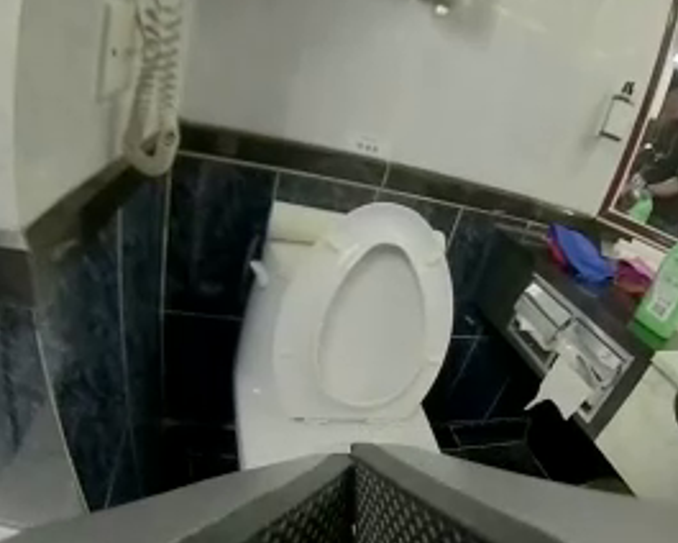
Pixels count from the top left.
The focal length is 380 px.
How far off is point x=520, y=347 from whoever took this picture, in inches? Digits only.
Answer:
34.1
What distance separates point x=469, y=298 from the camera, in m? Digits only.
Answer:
1.089
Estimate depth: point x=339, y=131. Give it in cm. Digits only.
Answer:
79.4
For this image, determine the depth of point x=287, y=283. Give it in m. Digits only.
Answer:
0.694
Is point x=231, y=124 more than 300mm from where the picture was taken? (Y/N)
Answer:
Y
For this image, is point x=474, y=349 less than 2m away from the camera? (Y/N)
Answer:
Y
